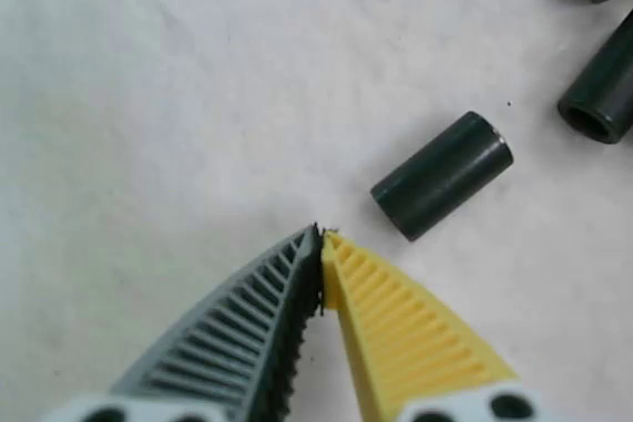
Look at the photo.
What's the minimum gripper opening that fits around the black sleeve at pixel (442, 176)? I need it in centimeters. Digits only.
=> 1.9
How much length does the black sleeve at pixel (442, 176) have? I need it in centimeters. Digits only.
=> 3.8
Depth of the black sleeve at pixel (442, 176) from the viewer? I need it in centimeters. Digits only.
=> 13.8
